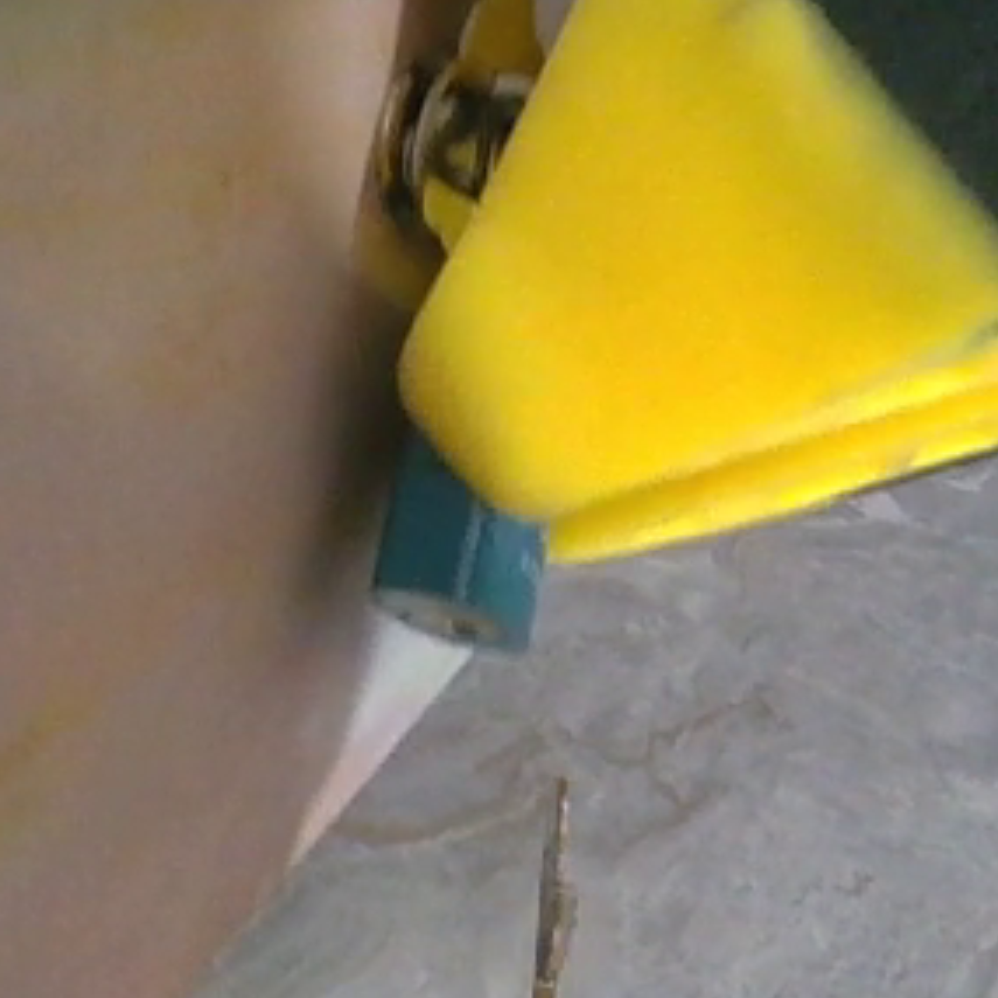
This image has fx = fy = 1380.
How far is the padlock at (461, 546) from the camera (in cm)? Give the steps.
True span ≈ 1.3 cm
Opposite edges: (384, 524), (543, 569)
Span in the image = √((543 − 384)² + (569 − 524)²) = 165 px
Distance from the camera = focal length × true span ÷ span in the image = 1380 × 1.3 ÷ 165 = 10.9 cm
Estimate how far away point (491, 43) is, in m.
0.098
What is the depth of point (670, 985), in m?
0.264
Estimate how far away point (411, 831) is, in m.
0.253
